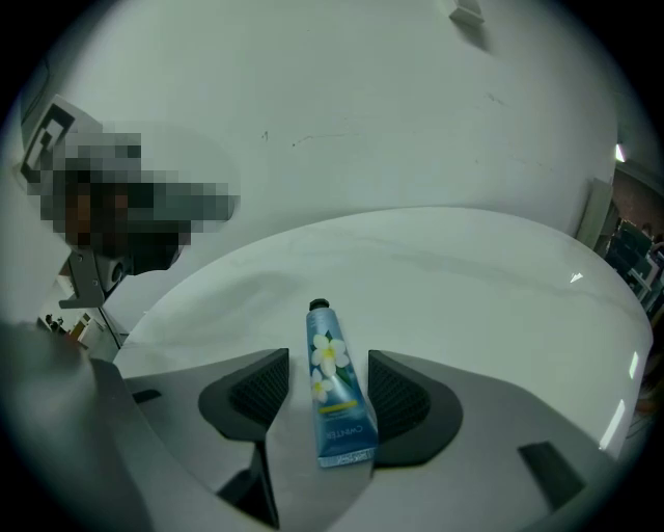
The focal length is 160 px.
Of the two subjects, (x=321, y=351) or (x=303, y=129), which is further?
(x=303, y=129)

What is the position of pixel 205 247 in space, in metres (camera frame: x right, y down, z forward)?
(-0.400, -0.080, 0.431)

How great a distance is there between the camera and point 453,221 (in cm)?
28.5

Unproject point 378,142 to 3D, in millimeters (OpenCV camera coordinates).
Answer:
(105, -277, 272)

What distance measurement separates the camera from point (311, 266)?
229mm

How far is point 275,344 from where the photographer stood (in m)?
0.14

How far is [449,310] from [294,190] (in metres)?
0.37

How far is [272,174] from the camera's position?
316 mm

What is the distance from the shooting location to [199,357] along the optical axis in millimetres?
129

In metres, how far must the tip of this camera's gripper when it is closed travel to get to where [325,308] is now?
0.03

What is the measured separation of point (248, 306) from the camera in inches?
7.22

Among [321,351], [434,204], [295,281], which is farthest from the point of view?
[434,204]

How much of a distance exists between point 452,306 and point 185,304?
0.37 metres

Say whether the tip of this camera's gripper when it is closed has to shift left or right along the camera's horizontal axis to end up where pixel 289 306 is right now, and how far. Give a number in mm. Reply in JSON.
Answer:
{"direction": "left", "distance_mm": 38}

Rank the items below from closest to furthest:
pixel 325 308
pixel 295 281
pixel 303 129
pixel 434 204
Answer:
1. pixel 325 308
2. pixel 295 281
3. pixel 303 129
4. pixel 434 204

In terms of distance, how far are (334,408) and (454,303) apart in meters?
0.15

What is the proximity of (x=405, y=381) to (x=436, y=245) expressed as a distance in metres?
0.23

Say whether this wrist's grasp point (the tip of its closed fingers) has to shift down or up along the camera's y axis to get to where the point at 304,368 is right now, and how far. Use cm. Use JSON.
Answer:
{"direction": "down", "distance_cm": 3.1}

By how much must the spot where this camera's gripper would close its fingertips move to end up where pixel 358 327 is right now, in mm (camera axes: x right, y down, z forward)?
(34, -2, 32)

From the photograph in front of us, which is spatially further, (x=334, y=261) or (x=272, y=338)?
(x=334, y=261)

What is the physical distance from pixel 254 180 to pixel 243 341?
0.35 m

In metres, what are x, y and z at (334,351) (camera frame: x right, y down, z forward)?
(0.004, 0.057, 0.107)

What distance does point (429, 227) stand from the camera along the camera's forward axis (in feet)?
0.91

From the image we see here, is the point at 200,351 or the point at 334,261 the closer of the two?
the point at 200,351

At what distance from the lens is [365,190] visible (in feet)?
1.11

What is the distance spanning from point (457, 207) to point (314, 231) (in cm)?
38.7

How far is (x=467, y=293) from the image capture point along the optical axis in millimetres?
142
